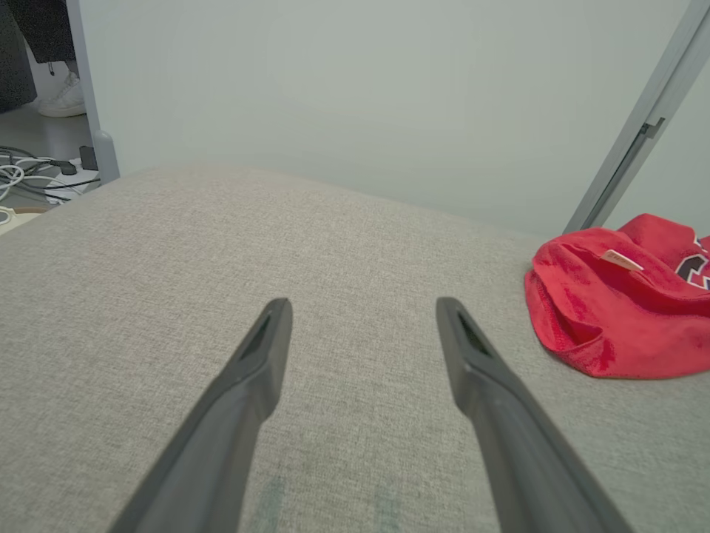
- the point at column 698, row 103 distance from viewpoint: 21 inches.
- farther of the point at column 288, row 192 and the point at column 1, row 83: The point at column 1, row 83.
- the garment @ column 638, row 317 distance from viewpoint: 10 inches.
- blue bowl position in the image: Not in this picture.
